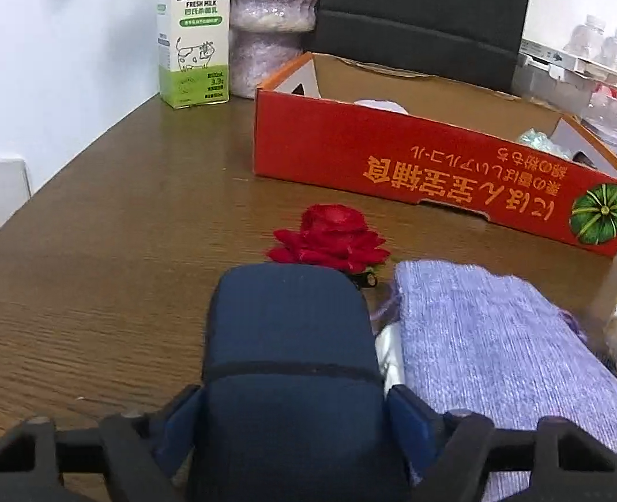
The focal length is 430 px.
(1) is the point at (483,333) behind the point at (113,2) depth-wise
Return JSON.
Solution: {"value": false}
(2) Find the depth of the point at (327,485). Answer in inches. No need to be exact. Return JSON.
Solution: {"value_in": 4}
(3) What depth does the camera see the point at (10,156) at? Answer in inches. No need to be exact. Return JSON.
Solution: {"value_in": 28}
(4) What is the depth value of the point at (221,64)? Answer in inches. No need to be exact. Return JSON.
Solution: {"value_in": 19}
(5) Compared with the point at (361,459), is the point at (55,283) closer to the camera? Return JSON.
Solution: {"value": false}
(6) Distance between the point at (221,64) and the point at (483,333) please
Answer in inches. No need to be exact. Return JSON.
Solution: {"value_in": 17}
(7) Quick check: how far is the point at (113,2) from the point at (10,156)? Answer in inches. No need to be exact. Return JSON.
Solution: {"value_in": 15}
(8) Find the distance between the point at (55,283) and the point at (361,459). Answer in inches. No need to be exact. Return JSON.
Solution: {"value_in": 8}
